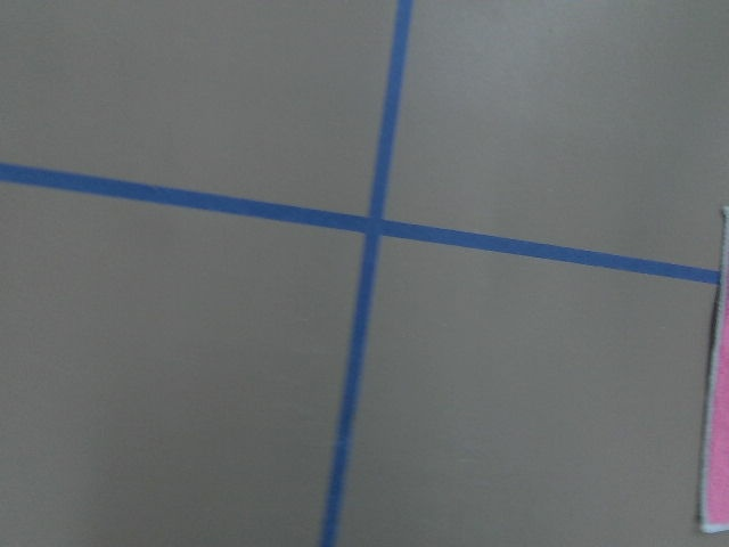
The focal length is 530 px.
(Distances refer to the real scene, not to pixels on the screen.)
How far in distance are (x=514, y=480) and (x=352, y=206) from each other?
21.5 cm

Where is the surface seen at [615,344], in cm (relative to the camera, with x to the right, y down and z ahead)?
(18.0, 4.9, 37.9)

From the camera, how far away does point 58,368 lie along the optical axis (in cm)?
29.2

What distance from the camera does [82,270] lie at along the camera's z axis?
0.965 feet

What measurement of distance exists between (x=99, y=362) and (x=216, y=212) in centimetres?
10.7

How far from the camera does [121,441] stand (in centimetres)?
30.1

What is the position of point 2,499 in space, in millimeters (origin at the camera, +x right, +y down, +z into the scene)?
(-198, 122, 287)

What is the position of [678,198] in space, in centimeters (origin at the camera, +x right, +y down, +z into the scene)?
(23.2, -5.7, 39.0)

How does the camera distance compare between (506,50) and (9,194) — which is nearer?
(9,194)

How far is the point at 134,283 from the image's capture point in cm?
30.1

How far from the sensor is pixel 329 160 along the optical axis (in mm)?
326

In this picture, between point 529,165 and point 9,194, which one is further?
point 529,165

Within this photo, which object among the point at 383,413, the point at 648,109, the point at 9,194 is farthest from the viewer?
the point at 648,109

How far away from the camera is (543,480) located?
1.202 ft

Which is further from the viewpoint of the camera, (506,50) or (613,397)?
(613,397)

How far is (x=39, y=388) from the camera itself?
11.42 inches

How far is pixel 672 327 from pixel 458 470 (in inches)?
7.60

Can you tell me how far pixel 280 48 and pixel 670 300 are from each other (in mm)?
325

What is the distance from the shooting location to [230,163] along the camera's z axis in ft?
1.02

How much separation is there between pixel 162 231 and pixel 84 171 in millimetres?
52

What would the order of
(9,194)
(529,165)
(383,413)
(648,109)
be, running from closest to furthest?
(9,194), (383,413), (529,165), (648,109)

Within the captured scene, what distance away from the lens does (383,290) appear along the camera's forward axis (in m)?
0.34

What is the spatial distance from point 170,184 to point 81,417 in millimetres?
141
